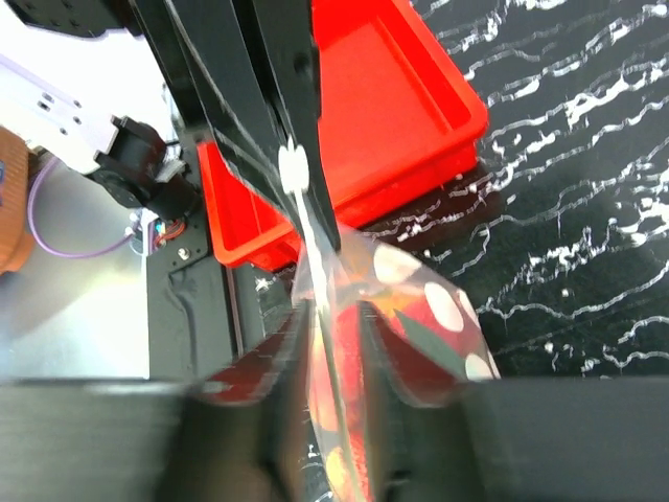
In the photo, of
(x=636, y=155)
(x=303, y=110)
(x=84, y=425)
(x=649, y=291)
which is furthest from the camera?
(x=636, y=155)

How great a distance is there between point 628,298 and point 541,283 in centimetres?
6.3

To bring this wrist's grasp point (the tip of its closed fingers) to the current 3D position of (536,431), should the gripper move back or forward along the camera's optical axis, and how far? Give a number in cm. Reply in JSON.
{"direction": "back", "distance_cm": 11.1}

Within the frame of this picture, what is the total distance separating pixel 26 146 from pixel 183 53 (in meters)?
0.920

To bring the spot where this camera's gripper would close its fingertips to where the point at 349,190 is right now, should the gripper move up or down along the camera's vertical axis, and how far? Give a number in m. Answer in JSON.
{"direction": "up", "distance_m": 0.079}

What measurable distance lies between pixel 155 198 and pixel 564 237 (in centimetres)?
45.2

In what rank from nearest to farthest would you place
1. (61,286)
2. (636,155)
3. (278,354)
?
(278,354), (636,155), (61,286)

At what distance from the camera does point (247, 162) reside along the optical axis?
0.204 meters

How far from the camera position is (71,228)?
27.08 inches

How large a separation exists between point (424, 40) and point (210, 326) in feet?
1.280

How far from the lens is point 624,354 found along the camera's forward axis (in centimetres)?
30.9

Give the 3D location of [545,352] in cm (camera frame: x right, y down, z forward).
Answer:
(16.8, 7.9, 33.1)

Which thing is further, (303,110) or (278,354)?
(303,110)

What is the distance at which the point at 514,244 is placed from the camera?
0.376 m

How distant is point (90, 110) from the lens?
0.418m

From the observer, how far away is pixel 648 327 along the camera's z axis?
1.016 ft

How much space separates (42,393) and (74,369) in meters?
0.635

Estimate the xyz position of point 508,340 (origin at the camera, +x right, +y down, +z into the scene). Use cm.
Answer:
(14.4, 7.2, 34.7)

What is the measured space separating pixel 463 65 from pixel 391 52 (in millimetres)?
104

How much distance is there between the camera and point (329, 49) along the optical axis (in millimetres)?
589

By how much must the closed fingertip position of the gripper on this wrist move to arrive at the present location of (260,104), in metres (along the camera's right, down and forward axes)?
(-0.029, -0.080, 0.013)

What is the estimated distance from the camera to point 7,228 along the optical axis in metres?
0.689

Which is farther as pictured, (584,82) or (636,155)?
(584,82)

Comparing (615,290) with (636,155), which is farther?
(636,155)

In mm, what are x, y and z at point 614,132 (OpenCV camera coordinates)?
(256, -115, 377)

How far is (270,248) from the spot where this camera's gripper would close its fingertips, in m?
0.265

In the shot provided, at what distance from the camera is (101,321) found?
56.7 centimetres
